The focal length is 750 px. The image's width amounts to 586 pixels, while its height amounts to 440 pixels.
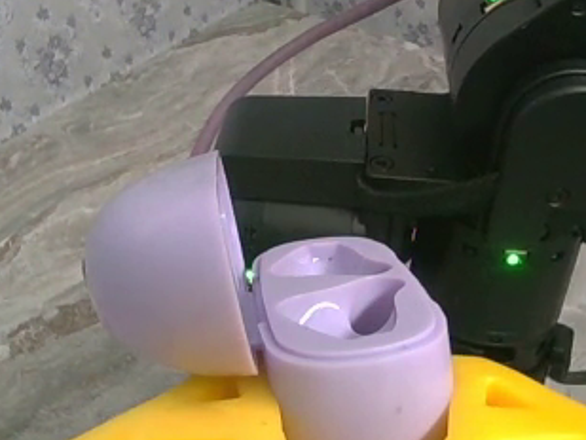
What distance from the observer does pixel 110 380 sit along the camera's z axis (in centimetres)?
45.5

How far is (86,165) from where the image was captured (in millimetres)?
621

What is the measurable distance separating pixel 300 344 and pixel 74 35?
679 millimetres

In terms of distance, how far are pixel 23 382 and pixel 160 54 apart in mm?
412

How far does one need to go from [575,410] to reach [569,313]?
0.42 metres

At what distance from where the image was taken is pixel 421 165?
0.22 metres

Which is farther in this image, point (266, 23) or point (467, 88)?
point (266, 23)

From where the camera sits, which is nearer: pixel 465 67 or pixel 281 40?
pixel 465 67

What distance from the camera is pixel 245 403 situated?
7.9 cm

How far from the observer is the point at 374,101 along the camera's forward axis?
247 mm

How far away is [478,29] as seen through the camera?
0.19 m

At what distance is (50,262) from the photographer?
0.53 m

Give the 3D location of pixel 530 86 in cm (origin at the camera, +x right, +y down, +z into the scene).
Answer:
(6.0, -3.4, 18.1)

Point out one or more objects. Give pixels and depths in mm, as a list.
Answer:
- lilac charging case (351,384): 76 mm
- lid (171,264): 77 mm

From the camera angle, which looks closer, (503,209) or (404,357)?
(404,357)

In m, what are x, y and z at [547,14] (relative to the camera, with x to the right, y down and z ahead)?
(0.063, -0.051, 0.175)

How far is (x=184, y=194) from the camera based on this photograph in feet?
0.27
